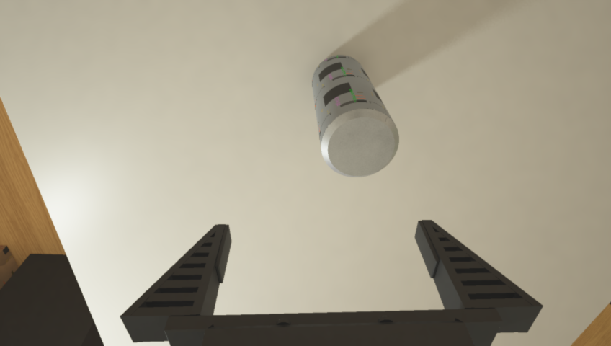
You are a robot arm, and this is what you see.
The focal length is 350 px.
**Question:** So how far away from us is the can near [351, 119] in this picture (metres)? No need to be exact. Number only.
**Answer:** 0.22

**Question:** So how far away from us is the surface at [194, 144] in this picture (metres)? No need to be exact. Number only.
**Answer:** 0.38

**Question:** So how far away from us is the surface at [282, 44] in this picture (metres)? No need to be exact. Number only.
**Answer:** 0.32

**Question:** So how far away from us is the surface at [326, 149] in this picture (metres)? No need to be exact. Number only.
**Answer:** 0.23

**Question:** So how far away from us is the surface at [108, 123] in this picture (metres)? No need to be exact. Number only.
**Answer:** 0.36

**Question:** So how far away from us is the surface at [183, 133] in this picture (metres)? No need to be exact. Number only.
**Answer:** 0.37

